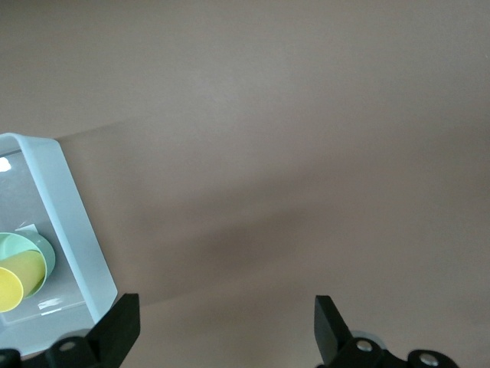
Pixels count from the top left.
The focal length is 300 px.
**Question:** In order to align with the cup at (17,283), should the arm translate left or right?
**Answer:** left

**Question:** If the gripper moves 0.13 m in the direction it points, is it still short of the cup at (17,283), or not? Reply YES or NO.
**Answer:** YES.

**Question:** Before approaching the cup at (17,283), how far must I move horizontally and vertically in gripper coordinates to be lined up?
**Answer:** 0.337 m to the left; 0.106 m down.

